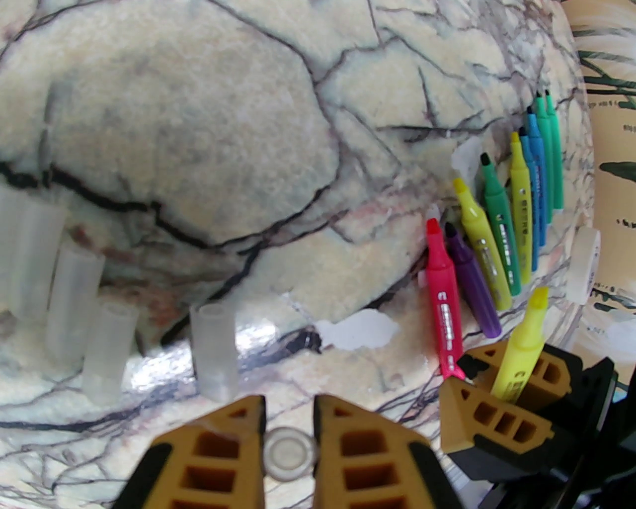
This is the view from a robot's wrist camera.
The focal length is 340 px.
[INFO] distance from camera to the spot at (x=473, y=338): 20.6 centimeters
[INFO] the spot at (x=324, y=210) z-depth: 12.7 centimeters
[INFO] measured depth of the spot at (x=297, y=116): 11.5 centimeters
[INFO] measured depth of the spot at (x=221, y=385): 11.5 centimeters
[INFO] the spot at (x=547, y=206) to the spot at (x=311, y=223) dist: 23.6 centimeters
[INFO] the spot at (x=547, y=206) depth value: 21.7 centimeters
